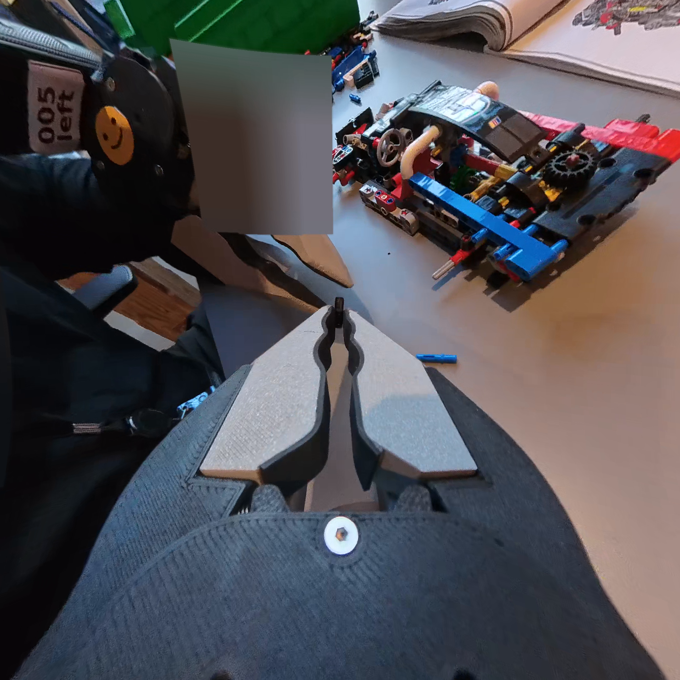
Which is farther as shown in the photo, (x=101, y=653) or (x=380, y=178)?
(x=380, y=178)

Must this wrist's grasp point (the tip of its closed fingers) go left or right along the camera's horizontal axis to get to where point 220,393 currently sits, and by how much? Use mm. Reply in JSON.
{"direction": "left", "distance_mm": 35}

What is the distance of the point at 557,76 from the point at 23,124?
1.212 ft

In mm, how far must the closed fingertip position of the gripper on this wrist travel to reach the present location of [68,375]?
229

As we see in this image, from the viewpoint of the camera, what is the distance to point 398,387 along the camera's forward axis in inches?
3.46

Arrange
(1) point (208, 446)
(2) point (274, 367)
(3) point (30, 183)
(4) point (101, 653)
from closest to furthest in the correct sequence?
(4) point (101, 653), (1) point (208, 446), (2) point (274, 367), (3) point (30, 183)

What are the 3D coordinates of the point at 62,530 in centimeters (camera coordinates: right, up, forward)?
(-17.5, -12.0, 18.0)

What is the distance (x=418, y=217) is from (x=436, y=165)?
4.1 centimetres

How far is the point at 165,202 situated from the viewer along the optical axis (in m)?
0.155

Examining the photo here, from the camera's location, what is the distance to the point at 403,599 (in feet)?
0.140

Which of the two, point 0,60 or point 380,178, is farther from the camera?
point 380,178

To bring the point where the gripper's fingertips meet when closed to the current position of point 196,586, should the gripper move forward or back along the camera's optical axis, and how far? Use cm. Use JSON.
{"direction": "back", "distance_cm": 10.9}

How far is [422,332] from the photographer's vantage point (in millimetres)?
191

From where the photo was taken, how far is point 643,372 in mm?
138

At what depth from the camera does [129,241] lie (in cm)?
29.8

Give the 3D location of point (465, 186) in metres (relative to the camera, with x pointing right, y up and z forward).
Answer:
(0.087, 0.107, 0.199)

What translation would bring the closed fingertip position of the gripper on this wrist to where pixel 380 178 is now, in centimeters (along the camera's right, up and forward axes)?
(3.7, 13.2, 10.5)

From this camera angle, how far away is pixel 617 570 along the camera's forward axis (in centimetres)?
11.4

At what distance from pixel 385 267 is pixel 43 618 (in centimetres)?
31.0

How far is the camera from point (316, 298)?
0.161 m

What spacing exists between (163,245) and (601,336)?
25.0cm

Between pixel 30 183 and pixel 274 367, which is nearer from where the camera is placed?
pixel 274 367

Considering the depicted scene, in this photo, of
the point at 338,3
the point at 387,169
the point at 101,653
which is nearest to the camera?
the point at 101,653

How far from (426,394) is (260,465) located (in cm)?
5.0

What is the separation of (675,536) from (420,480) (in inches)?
5.21

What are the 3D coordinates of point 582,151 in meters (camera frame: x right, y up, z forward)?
(0.120, 0.093, 0.141)

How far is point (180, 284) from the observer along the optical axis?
115.8 cm
